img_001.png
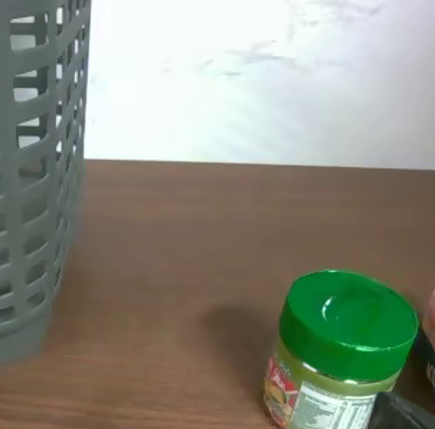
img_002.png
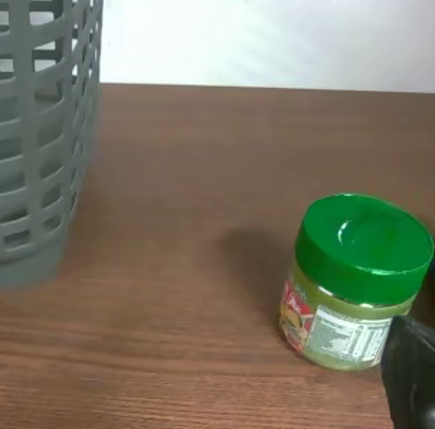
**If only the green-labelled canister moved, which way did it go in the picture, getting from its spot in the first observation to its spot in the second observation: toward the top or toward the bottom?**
toward the top

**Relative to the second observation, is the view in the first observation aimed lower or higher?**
higher

